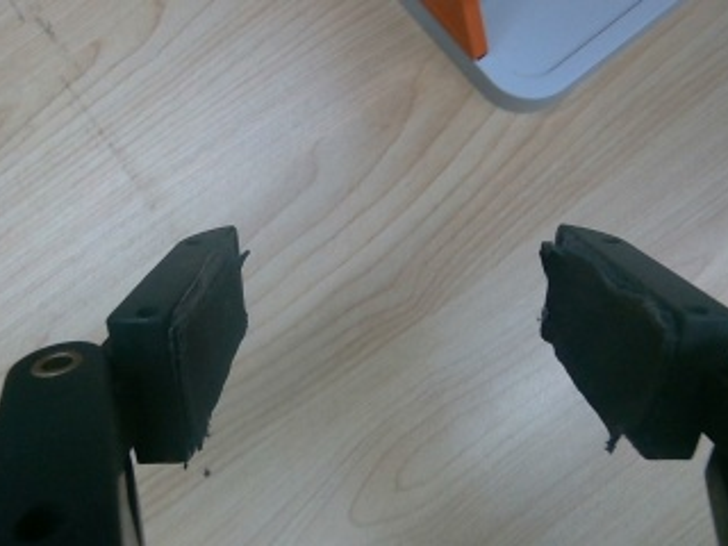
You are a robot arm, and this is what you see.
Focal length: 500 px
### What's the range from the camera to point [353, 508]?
18.6 cm

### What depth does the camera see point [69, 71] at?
21.2 cm

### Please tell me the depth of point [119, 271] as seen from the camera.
20.0 cm

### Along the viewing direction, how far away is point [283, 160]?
20.6 cm

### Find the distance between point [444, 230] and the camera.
20.0 cm

